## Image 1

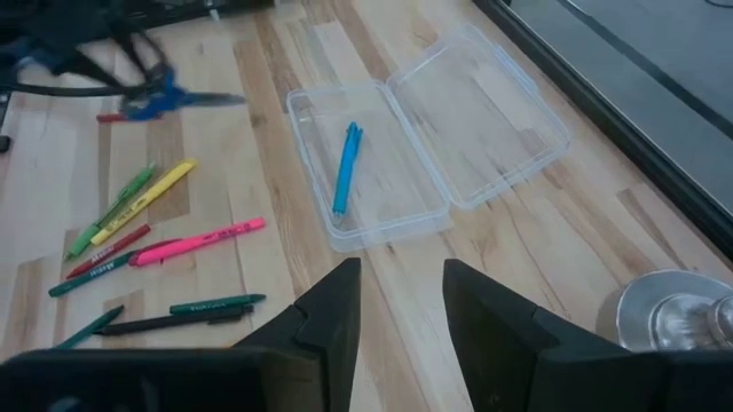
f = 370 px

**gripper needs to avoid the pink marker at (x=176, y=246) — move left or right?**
right

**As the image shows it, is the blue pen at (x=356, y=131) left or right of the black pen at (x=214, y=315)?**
right

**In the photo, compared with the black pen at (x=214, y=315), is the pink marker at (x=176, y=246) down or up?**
up

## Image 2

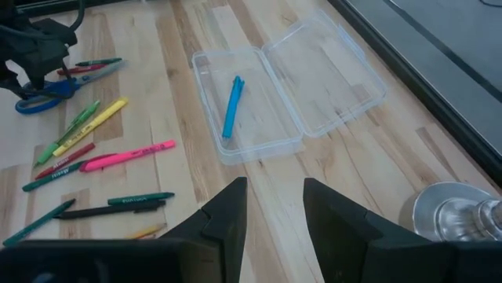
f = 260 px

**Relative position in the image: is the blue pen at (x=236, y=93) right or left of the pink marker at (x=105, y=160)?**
right

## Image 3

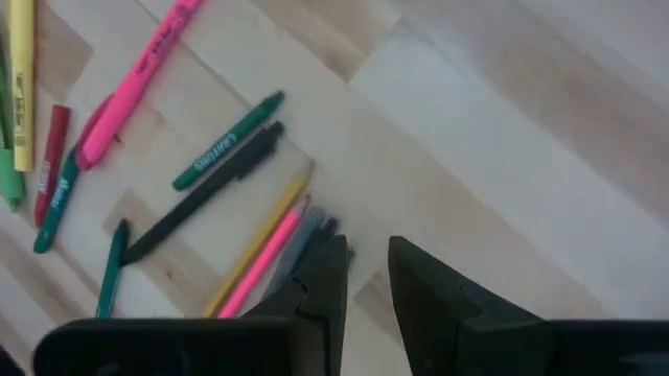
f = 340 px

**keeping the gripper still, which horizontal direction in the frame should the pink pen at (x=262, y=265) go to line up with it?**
right

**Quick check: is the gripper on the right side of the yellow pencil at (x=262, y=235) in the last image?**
Yes

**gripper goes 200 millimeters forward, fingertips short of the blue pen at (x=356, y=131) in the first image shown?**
Yes

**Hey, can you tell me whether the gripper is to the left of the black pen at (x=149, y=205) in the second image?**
No

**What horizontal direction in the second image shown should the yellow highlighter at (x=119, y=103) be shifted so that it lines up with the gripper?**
right

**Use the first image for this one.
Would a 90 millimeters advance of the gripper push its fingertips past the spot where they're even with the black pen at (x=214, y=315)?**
No

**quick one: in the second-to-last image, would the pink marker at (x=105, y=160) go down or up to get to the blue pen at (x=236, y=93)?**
up

